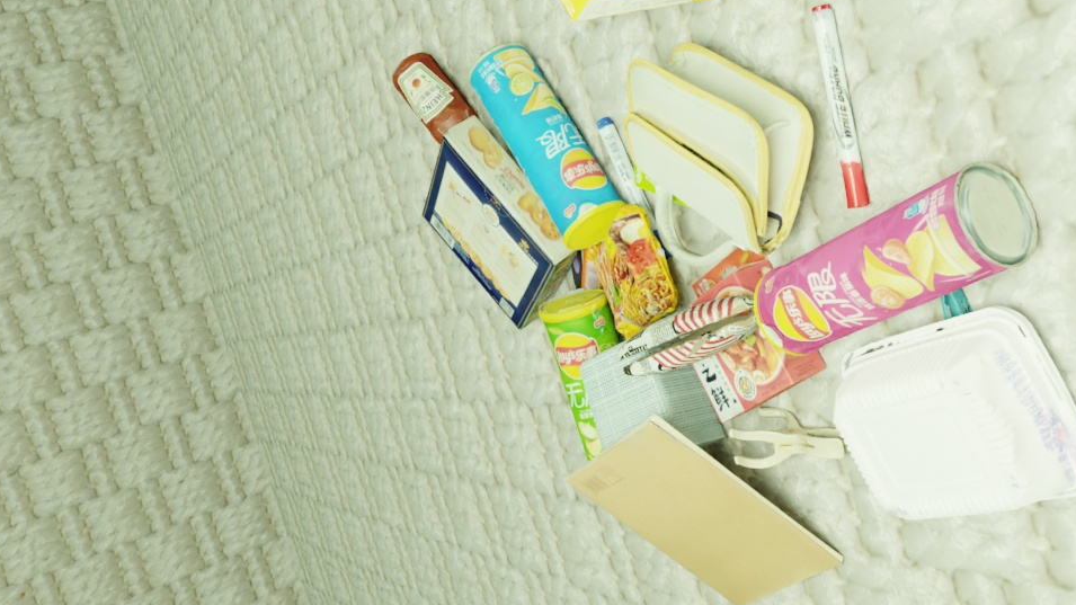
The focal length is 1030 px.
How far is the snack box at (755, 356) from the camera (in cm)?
87.7
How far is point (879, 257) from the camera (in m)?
0.674
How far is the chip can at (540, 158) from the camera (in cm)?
101.5
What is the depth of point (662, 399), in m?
0.914
